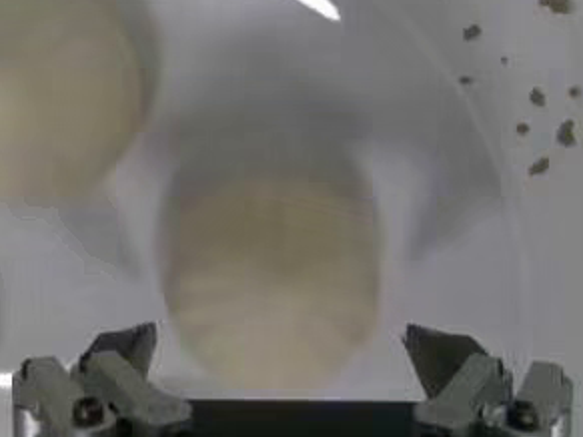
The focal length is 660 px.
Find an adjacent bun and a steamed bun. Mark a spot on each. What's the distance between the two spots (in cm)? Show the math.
Adjacent bun: at (29, 87), depth ≈ 24.5 cm
Steamed bun: at (271, 277), depth ≈ 25.8 cm
Difference in the image plane ≈ 11.7 cm
Depth difference = 25.8 − 24.5 = 1.3 cm
Straight-line distance = √(difference in the image plane² + depth difference²) = √(11.7² + 1.3²) = 11.8 cm
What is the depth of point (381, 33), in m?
0.252
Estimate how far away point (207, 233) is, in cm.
25.5
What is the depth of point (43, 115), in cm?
24.7
